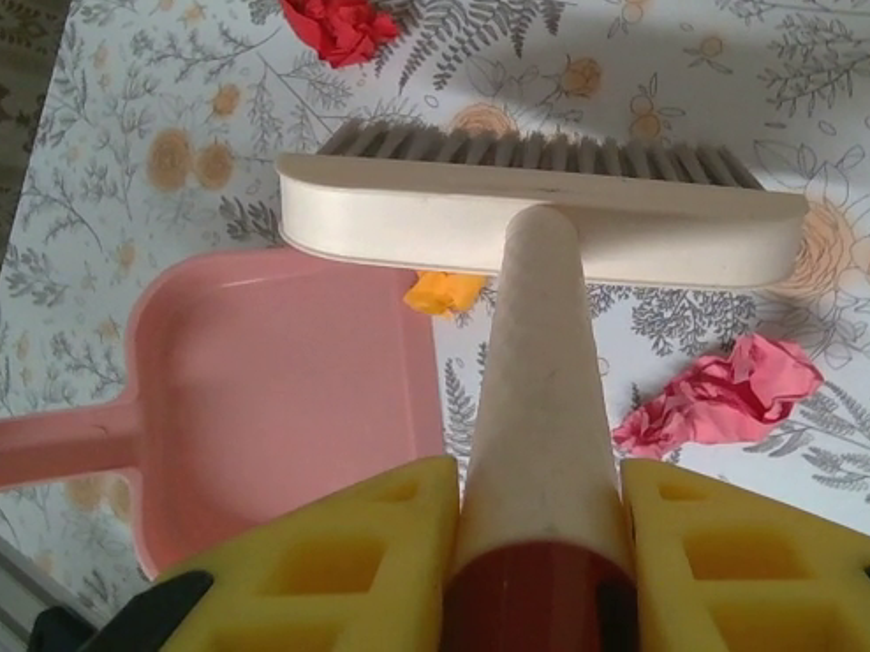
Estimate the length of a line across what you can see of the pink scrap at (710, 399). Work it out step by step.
Physical size ≈ 3.4 cm
Endpoints: (686, 369), (745, 443)
Apparent size = √((745 - 686)² + (443 - 369)²) = 95 px
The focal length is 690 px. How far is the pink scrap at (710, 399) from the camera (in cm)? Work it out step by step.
Depth = focal length · physical size / apparent size = 690 · 3.4 / 95 = 24.7 cm
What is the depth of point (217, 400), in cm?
28.5
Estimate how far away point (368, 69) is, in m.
0.359
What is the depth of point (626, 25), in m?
0.300
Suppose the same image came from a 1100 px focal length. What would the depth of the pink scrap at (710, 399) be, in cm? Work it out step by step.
Depth = focal length · physical size / apparent size = 1100 · 3.4 / 95 = 39.4 cm
